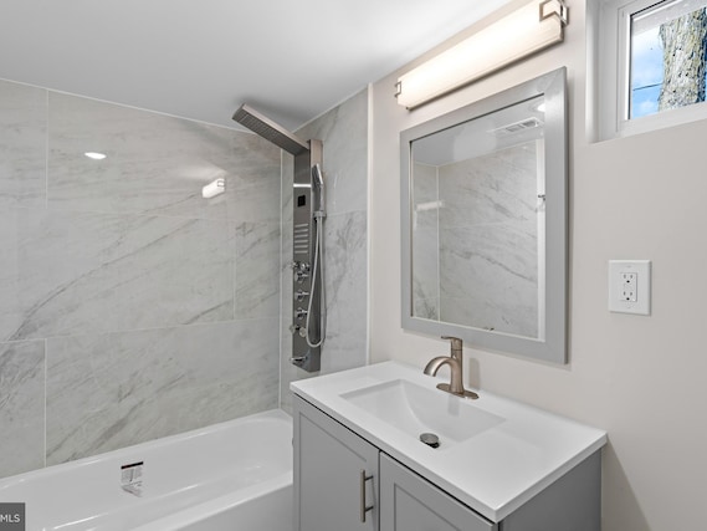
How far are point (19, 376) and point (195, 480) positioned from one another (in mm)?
1055

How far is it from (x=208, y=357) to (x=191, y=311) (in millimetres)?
301

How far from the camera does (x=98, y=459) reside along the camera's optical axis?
1816mm

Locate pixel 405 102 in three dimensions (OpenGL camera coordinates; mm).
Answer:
(211, 667, -1509)

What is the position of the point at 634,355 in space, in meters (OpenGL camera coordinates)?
(0.71, -0.23, -0.96)

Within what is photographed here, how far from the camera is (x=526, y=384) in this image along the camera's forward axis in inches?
46.0

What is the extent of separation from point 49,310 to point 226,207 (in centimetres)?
105

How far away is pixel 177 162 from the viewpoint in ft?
6.77

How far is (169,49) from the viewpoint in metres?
1.44

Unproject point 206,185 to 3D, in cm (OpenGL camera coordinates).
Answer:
(-89, 48, -216)

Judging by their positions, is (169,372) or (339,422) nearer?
(339,422)

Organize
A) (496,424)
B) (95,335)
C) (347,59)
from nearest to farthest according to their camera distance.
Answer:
(496,424) < (347,59) < (95,335)

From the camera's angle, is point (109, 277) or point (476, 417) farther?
point (109, 277)

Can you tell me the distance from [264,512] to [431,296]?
114cm

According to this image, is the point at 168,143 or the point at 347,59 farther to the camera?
the point at 168,143

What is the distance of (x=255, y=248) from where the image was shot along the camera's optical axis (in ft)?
7.69

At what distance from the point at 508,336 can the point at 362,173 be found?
101cm

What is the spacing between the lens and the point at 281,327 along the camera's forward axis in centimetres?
245

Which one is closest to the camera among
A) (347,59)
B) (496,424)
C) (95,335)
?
(496,424)

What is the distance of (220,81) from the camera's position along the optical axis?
170cm

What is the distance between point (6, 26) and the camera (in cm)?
127

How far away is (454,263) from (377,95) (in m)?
0.89

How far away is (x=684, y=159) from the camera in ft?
2.88
